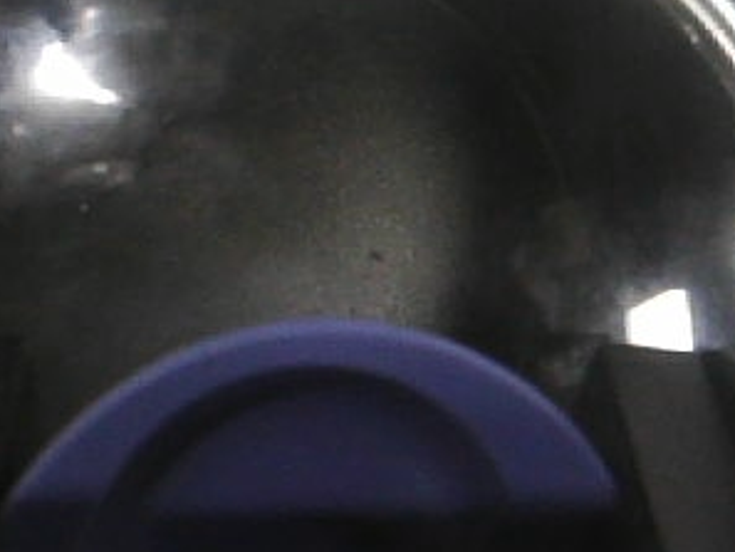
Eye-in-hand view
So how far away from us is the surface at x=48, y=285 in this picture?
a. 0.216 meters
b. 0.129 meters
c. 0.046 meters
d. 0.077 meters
a.
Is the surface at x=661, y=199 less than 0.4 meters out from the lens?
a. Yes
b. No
a.
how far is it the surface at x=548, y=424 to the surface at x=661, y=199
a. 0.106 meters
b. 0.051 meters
a.
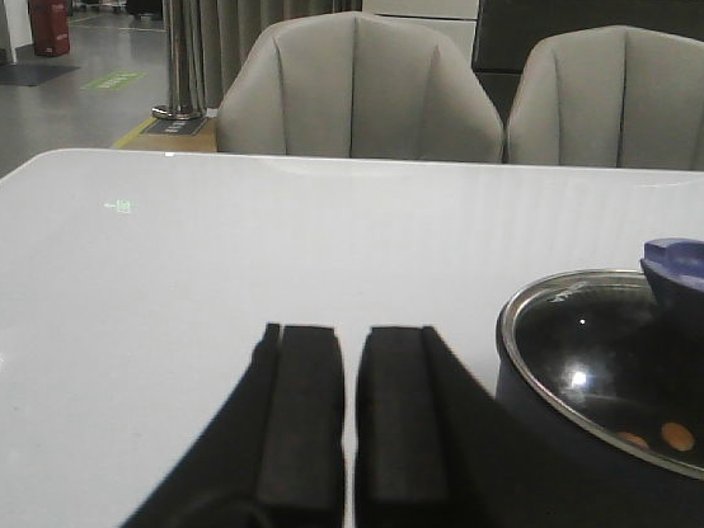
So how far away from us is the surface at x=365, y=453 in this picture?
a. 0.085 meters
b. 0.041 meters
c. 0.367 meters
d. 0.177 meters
a.
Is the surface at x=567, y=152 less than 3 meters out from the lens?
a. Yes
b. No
a.
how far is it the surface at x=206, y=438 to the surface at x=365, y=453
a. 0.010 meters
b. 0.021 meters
b.
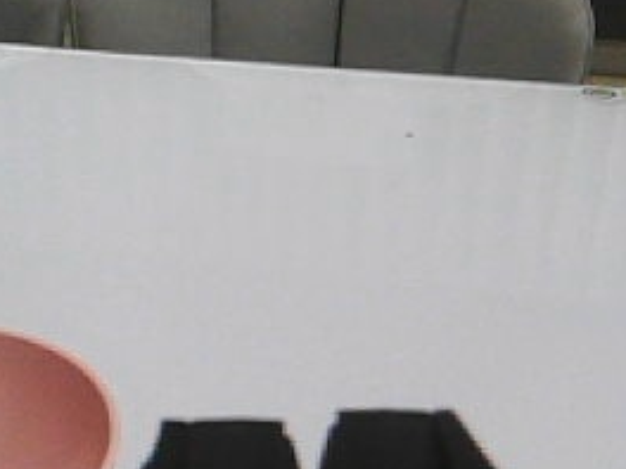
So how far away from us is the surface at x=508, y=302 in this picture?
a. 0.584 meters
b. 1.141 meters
a.
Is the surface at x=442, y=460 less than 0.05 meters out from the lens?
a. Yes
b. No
b.
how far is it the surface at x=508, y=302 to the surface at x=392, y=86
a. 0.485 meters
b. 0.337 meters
b.
